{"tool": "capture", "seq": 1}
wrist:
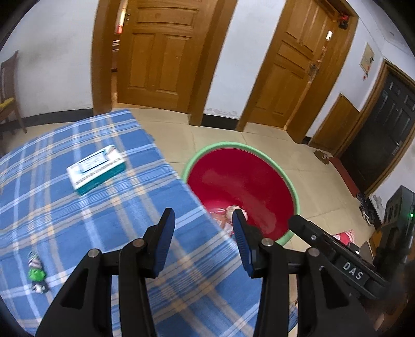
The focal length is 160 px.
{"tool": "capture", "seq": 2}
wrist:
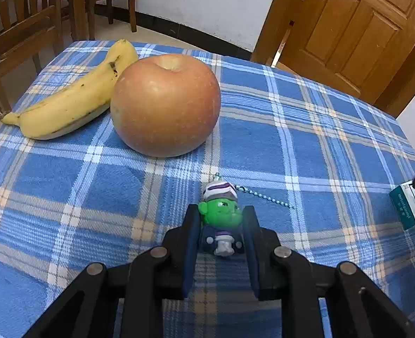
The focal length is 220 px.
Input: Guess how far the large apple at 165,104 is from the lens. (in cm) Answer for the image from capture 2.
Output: 10.7
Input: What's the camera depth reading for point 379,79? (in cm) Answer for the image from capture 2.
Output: 97.8
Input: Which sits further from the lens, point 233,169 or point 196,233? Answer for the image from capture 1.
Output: point 233,169
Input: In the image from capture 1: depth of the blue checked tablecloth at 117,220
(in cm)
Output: 17.0
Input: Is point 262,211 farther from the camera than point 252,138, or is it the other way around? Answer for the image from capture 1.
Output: point 252,138
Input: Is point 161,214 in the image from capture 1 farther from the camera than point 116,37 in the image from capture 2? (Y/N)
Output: N
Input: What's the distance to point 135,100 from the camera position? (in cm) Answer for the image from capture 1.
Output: 137.5
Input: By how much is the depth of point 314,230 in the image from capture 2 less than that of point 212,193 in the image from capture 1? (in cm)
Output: 31.8
